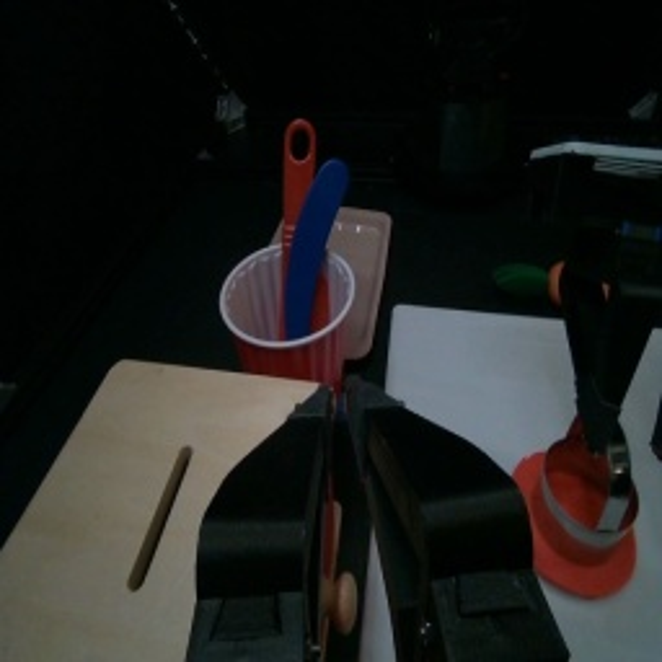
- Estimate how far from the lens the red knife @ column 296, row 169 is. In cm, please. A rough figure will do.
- ~30 centimetres.
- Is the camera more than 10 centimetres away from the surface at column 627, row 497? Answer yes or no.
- Yes.
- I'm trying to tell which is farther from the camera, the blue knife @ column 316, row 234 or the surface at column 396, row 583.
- The blue knife @ column 316, row 234.
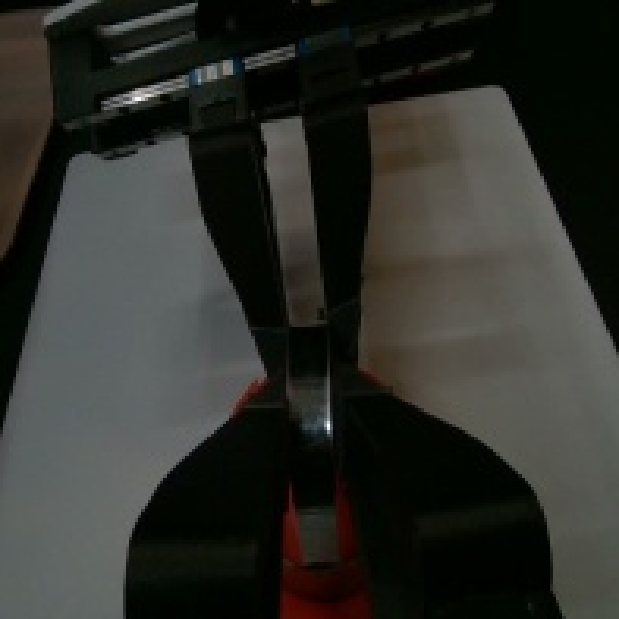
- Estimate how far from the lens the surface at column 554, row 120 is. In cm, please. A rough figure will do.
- ~28 centimetres.
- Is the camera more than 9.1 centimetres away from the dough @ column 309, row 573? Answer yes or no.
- Yes.
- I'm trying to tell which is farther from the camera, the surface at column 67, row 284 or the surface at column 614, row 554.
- The surface at column 67, row 284.
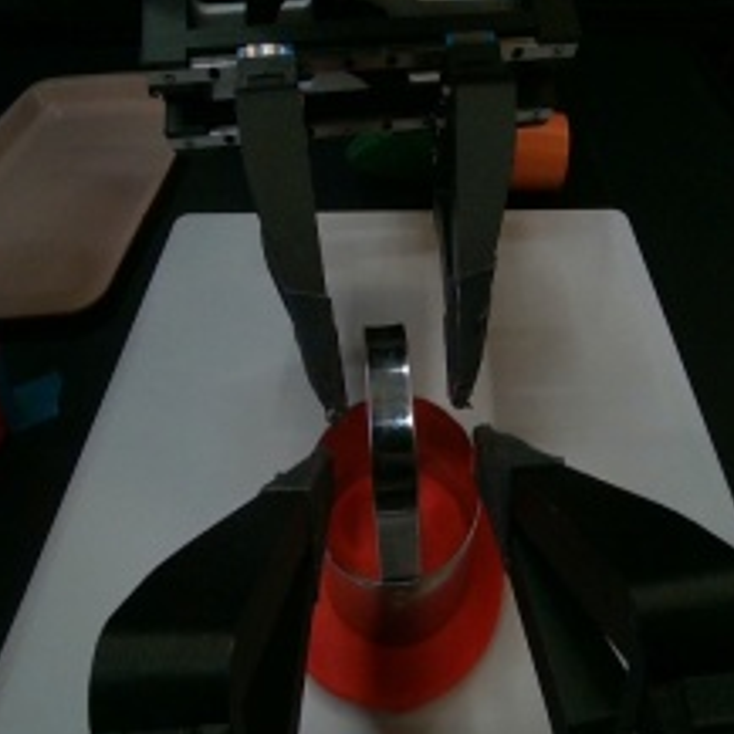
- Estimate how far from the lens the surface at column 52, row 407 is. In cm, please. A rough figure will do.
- ~24 centimetres.
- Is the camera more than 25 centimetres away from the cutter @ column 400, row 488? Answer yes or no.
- No.
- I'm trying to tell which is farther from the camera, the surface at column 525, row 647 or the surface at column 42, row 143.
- The surface at column 42, row 143.
